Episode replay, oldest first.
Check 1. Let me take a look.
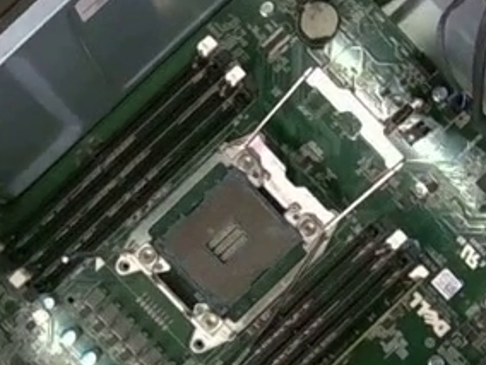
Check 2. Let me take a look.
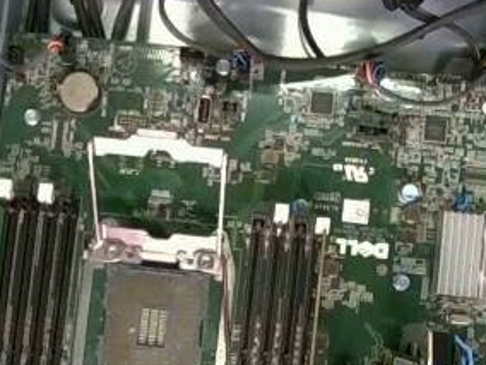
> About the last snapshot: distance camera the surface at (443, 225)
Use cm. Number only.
33.4
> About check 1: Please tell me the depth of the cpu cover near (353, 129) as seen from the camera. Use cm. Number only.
36.1
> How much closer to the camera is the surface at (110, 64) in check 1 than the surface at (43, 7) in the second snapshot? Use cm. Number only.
6.1
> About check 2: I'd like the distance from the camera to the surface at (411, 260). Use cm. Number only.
33.8
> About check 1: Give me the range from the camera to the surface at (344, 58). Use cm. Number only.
36.6
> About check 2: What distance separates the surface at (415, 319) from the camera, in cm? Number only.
33.3
